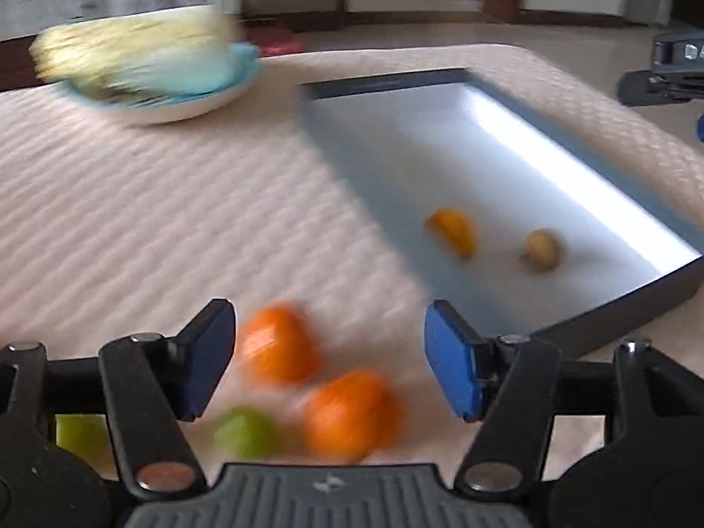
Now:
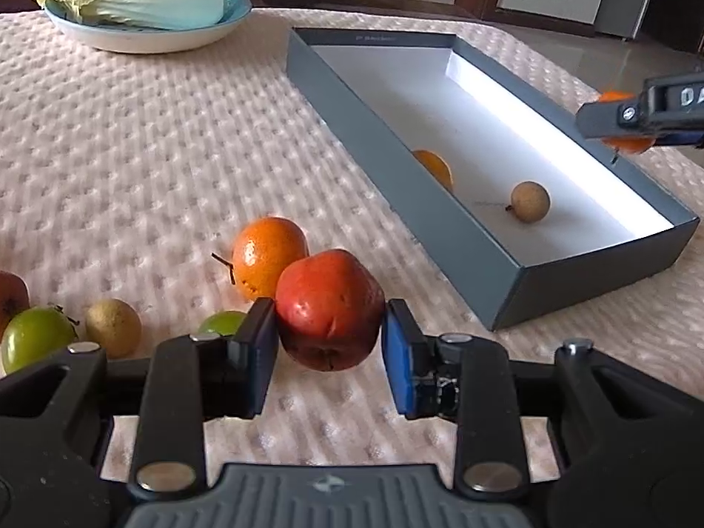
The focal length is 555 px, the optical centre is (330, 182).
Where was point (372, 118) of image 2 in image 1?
[379, 181]
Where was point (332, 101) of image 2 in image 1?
[342, 160]
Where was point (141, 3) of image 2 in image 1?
[150, 72]
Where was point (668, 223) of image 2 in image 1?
[693, 253]
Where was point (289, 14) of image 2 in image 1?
[301, 61]
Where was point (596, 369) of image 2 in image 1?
on the gripper
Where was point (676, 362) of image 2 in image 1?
hidden
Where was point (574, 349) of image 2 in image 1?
on the gripper
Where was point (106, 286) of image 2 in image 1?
hidden
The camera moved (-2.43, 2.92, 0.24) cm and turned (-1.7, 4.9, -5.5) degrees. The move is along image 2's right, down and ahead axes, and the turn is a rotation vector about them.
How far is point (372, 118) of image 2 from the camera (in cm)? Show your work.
Same point in image 1: (379, 181)
Lens distortion: small
With the camera's turn undone = (379, 181) rotated by (1.7, -4.9, 5.5) degrees = (332, 167)
Shift in y = 167 - 118 = 49 px
Pixels from centre = 167 - 182 = -15 px
Depth = (focal length × move down - pixels from centre × move ahead) / shift = (555 × 2.92 - (-15) × 0.24) / 49 = (1620.6 - (-3.6)) / 49 = 1624.2 / 49 = 33.1 cm
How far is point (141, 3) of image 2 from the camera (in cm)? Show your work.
Same point in image 1: (150, 72)
Lens distortion: too large to triangulate
Depth by eye ≈ 46.0 cm
